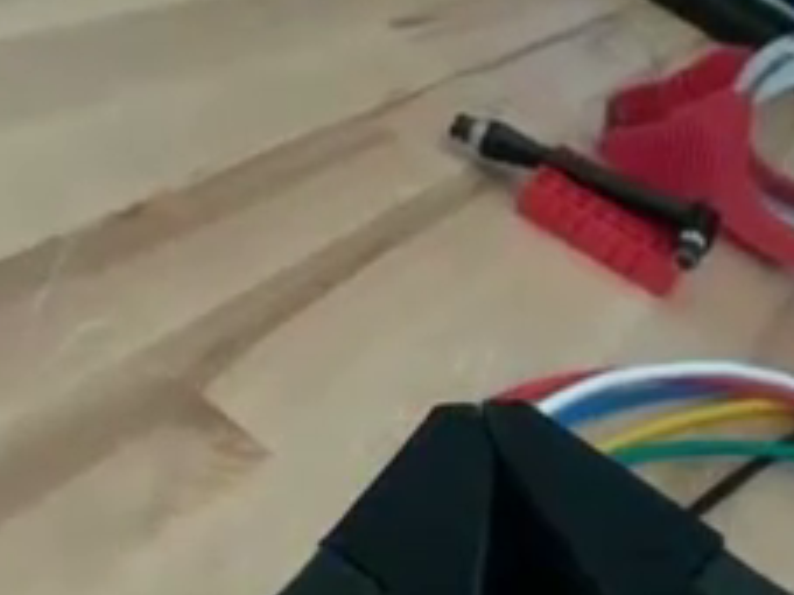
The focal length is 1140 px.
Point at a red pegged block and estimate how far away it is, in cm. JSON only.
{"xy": [557, 204], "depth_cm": 42.3}
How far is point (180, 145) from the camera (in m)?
0.379
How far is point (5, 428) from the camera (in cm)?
25.9
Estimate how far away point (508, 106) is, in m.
0.503
